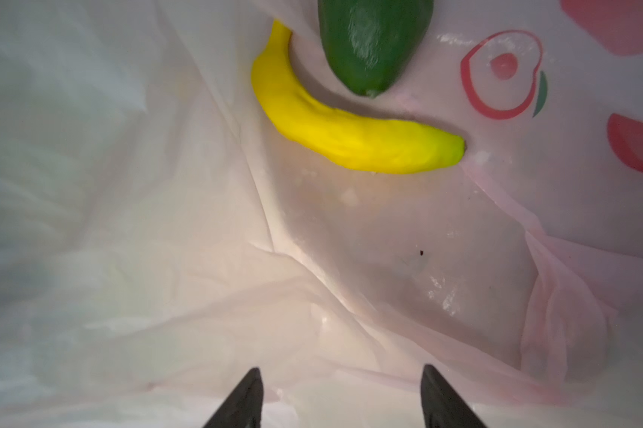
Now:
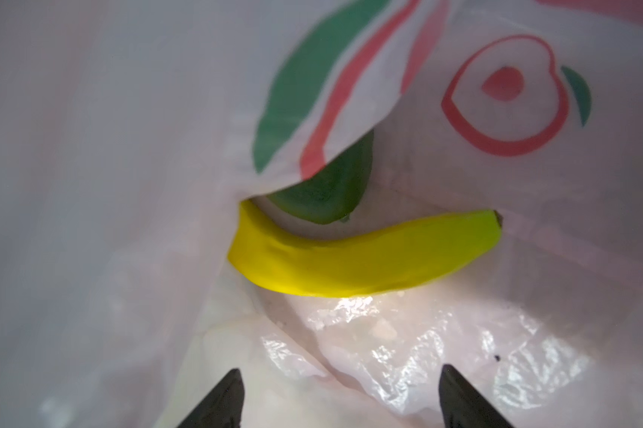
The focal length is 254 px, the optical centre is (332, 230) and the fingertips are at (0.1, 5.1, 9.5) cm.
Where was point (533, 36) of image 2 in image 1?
[537, 39]
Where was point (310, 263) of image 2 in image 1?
[330, 119]
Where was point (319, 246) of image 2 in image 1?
[340, 108]
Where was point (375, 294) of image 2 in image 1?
[355, 168]
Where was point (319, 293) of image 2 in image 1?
[322, 150]
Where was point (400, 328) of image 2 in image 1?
[362, 200]
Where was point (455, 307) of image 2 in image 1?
[408, 203]
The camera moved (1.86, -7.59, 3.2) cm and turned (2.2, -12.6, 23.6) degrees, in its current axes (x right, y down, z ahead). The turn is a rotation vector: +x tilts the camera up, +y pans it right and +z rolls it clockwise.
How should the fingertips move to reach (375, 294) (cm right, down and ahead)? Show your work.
Same point in image 1: (355, 168)
Lens distortion: small
Without the rotation = (355, 168) rotated by (-2.2, 12.6, -23.6) degrees = (385, 160)
Shift in y = 160 - 294 = -134 px
Pixels from centre = 160 - 230 = -70 px
Depth = (focal length * move down - pixels from centre * move ahead) / shift = (254 * (-7.59) - (-70) * 3.2) / (-134) = (-1927.86 - (-224)) / (-134) = -1703.86 / (-134) = 12.7 cm
Right of the camera: about 2.2 cm
Down from the camera: about 3.0 cm
From the fingertips = (right, down, depth) - fingertips = (2.2, 3.0, 12.7) - (0.1, 5.1, 9.5) = (2.1, -2.1, 3.2) cm
Is that point where the fingertips would close? no
